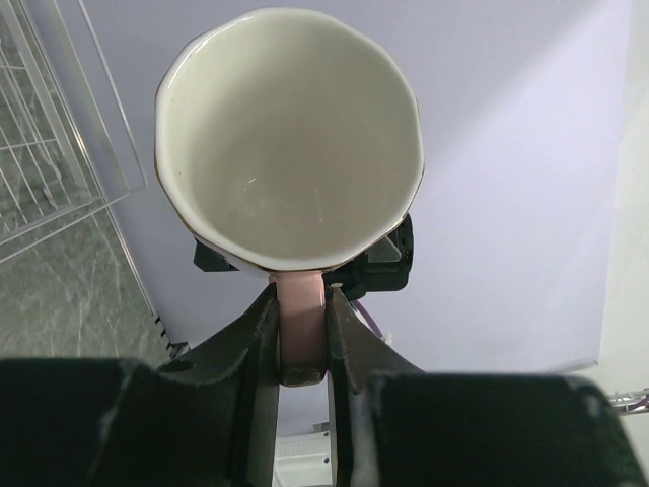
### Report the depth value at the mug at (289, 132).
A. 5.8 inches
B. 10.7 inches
A. 5.8 inches

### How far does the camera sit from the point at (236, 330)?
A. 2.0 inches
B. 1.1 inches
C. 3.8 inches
C. 3.8 inches

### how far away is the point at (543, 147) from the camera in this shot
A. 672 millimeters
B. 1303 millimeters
A. 672 millimeters

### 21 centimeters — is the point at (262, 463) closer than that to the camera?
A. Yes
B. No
A. Yes

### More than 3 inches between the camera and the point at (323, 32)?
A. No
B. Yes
B. Yes

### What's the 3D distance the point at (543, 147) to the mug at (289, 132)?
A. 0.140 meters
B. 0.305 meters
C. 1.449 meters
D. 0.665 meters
D. 0.665 meters

